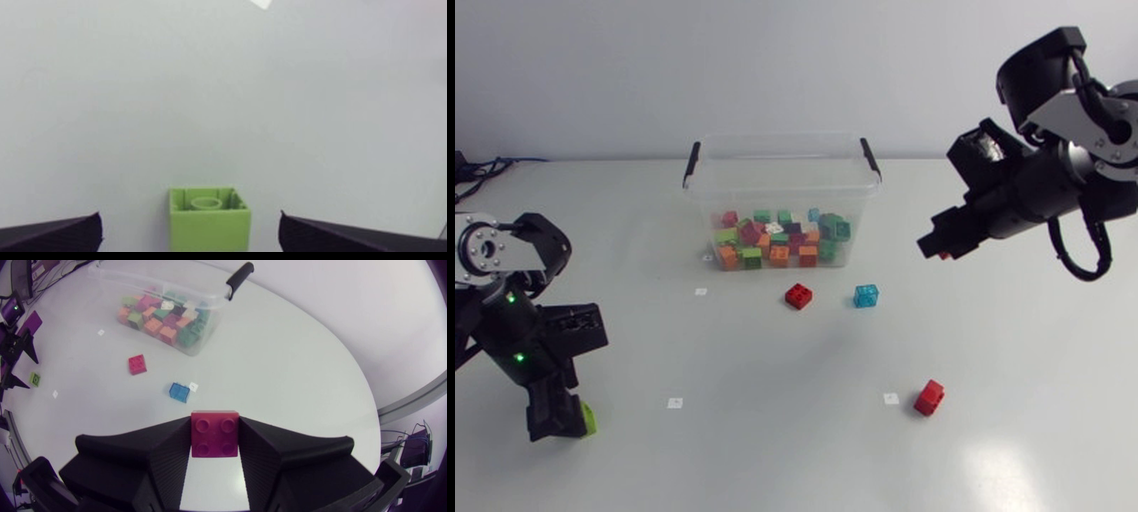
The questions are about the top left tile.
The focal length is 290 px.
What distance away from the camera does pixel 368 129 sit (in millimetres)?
152

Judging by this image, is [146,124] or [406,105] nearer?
[146,124]

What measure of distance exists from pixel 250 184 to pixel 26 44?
13.1cm

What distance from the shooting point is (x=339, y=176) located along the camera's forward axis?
0.496 ft

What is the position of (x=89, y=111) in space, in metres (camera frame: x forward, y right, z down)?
(0.125, -0.061, -0.007)

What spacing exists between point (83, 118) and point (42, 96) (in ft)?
0.080

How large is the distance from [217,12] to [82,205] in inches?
4.52

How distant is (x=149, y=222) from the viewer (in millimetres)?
135

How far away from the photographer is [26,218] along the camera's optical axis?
0.123 metres

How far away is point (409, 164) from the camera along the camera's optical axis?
6.34 inches

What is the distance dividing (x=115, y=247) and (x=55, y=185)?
0.146 feet

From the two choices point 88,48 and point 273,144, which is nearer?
point 88,48

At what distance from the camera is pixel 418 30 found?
155mm

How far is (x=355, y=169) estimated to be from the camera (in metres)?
0.153

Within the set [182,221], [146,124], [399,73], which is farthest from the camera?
[399,73]

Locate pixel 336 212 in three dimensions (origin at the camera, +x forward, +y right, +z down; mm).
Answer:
(153, 65, 48)

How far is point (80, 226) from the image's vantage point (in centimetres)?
8.2

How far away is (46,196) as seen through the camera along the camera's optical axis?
12.4 cm

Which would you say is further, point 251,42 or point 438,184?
point 438,184

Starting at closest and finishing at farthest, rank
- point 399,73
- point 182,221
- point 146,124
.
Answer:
1. point 182,221
2. point 146,124
3. point 399,73

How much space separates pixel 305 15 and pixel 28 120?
0.487ft

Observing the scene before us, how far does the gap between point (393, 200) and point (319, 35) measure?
0.366ft

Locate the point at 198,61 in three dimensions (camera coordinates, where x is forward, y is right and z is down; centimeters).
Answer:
(13.2, -1.1, -3.0)
